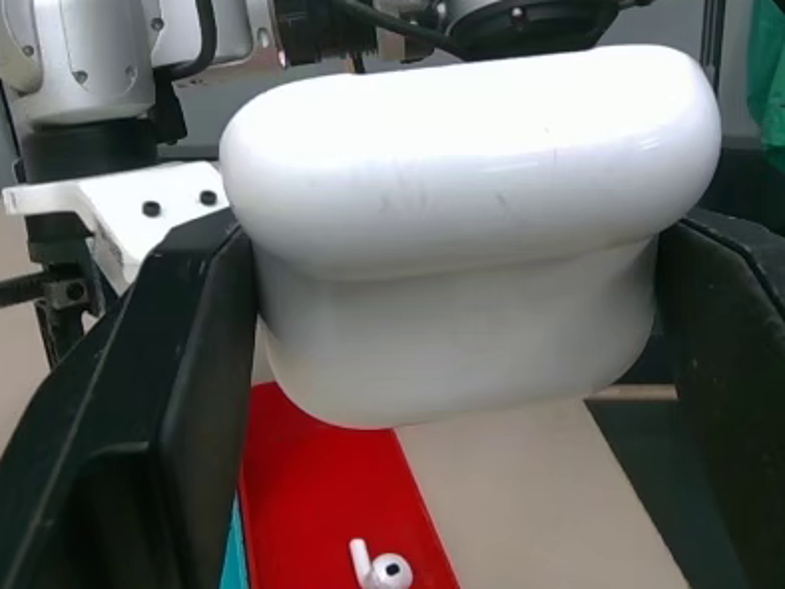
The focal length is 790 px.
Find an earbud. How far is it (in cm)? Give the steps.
Position in the image: (385, 580)
Endpoints: (353, 562), (410, 587)
Span in pixels = √((410 - 353)² + (587 - 562)²) = 62 px
Physical span ≈ 2.3 cm
Distance = focal length × physical span / span in pixels = 790 × 2.3 / 62 = 29.3 cm
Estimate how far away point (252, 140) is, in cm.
8.1
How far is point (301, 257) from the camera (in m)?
0.082
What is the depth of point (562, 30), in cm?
29.8
